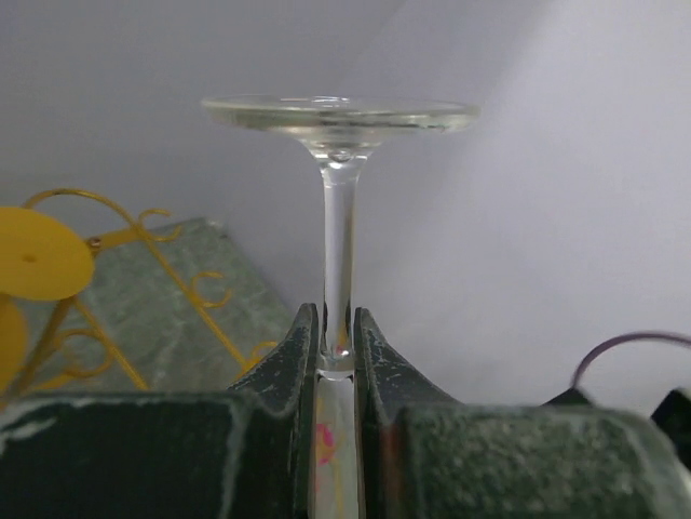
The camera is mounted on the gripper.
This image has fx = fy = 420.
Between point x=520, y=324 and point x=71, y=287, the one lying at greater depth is point x=520, y=324.
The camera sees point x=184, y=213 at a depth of 870 millimeters.
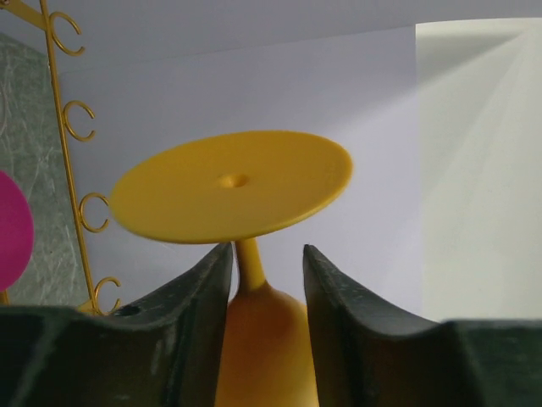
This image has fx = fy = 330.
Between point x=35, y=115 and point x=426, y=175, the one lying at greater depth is point x=426, y=175.
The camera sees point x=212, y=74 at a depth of 808 millimeters.
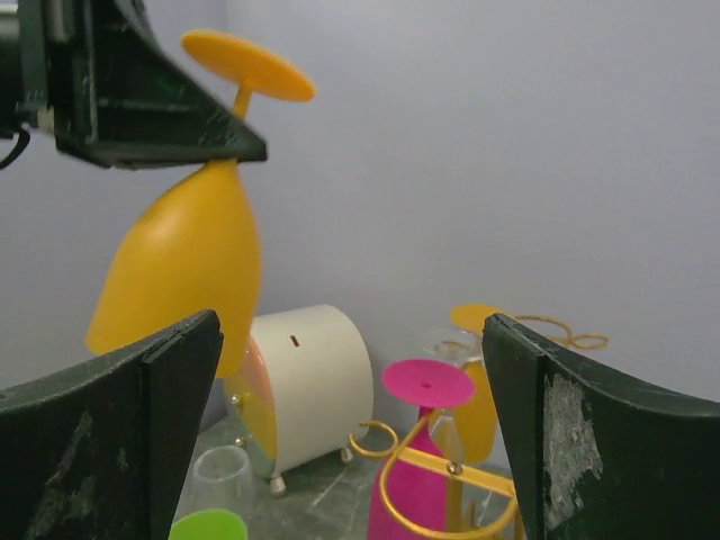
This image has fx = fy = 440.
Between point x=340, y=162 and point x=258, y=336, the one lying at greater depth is point x=340, y=162.
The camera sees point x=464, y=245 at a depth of 682 millimeters.
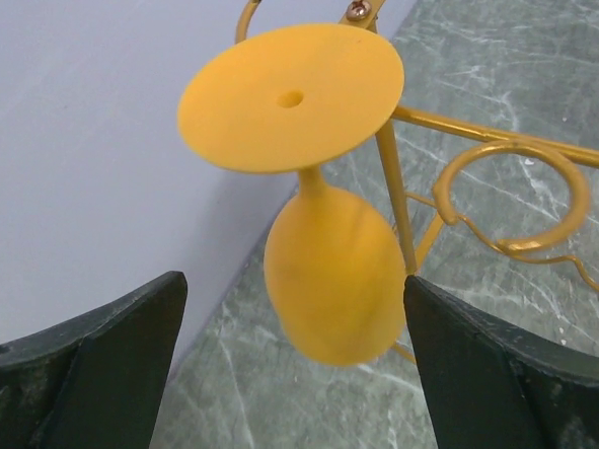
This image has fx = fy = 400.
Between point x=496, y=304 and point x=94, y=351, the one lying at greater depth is point x=496, y=304.
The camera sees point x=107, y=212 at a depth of 324 millimeters.
